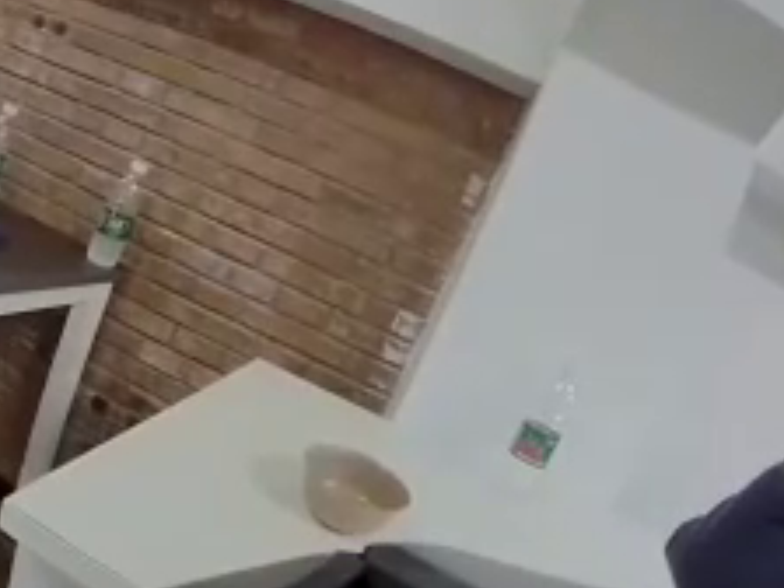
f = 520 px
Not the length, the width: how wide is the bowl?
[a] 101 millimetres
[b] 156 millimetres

a

